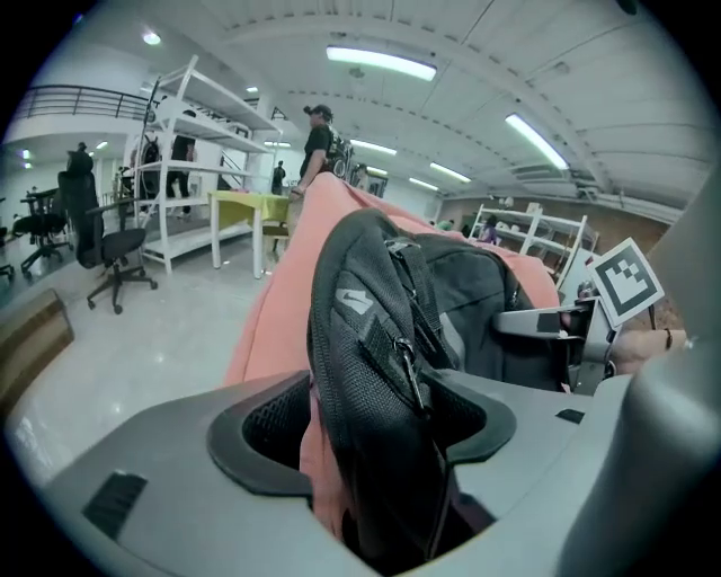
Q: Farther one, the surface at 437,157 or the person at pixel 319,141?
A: the surface at 437,157
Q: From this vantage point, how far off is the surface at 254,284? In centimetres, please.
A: 144.7 cm
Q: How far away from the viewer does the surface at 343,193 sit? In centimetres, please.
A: 26.8 cm
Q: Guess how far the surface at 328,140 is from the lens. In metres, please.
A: 1.178 m
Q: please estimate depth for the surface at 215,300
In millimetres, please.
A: 1110 mm
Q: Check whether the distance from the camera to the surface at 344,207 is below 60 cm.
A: yes
